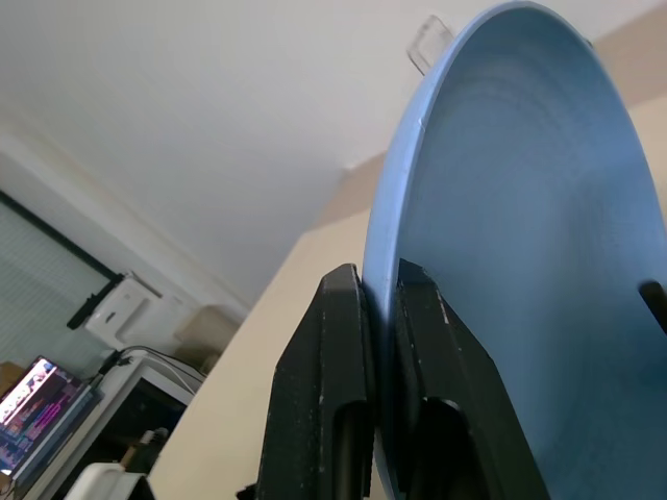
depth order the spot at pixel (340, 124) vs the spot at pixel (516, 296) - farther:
the spot at pixel (340, 124)
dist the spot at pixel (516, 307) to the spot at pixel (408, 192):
9.0cm
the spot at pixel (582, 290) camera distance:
17.6cm
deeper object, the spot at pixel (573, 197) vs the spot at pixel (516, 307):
the spot at pixel (573, 197)
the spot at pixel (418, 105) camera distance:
8.9cm
